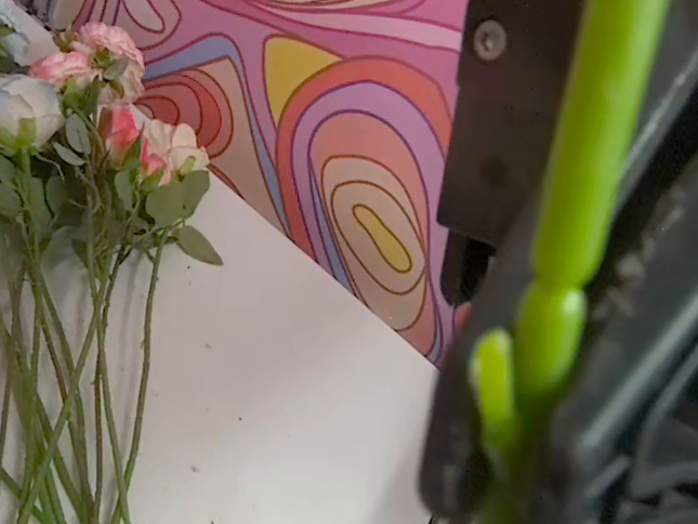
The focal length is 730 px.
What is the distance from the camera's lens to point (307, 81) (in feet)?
2.719

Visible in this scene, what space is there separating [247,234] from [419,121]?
0.722 feet

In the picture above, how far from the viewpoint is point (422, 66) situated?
767mm

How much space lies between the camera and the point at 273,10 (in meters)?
0.818

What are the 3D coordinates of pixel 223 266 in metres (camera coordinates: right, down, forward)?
(-0.127, 0.006, 0.749)

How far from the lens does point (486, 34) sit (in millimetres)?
126

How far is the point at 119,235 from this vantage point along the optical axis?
0.668 meters

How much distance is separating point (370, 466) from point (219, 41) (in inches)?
19.34

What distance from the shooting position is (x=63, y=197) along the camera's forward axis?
2.138 feet

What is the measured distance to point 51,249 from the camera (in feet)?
2.101

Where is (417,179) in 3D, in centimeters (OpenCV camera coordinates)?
(7.8, -8.5, 81.3)

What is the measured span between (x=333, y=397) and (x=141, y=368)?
18.8 centimetres

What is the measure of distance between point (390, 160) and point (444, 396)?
76.8cm

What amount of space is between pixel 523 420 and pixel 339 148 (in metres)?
0.794

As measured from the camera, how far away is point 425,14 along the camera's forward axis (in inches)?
29.42

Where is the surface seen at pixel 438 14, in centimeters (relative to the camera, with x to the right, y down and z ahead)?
(9.2, -23.2, 74.2)

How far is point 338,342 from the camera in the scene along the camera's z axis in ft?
2.489
